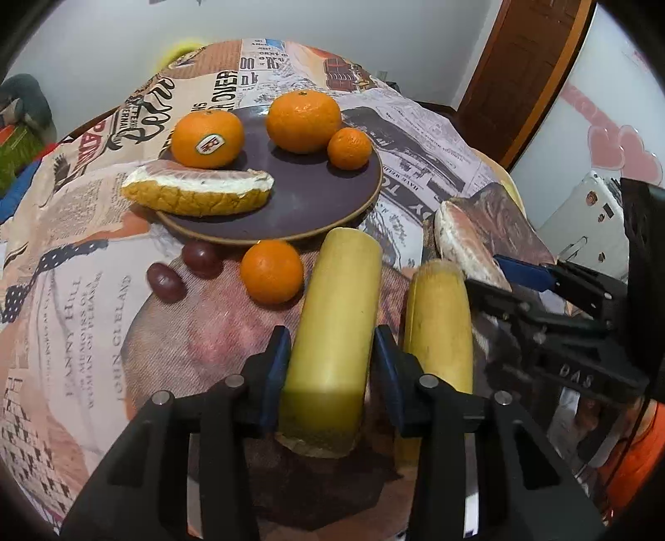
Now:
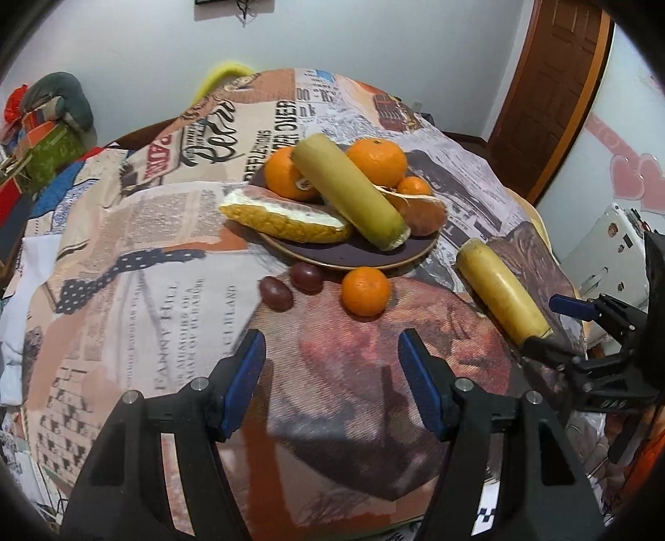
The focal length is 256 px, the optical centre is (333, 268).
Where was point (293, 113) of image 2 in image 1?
[234, 83]
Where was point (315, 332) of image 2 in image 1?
[206, 328]
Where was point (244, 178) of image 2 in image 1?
[160, 153]
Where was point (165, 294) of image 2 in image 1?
[69, 292]
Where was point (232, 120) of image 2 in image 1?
[169, 96]
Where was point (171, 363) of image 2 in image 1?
[74, 367]
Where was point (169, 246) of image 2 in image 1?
[80, 239]
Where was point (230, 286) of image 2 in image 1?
[125, 277]
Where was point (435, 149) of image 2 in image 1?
[386, 106]
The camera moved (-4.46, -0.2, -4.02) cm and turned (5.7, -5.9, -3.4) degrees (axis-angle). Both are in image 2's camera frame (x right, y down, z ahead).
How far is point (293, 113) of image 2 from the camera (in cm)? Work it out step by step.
In image 1: (234, 83)
Lens distortion: too large to triangulate
Estimated depth ~ 43.4 cm
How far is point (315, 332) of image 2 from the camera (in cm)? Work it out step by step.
In image 1: (206, 328)
Lens distortion: too large to triangulate
Estimated depth ~ 16.3 cm
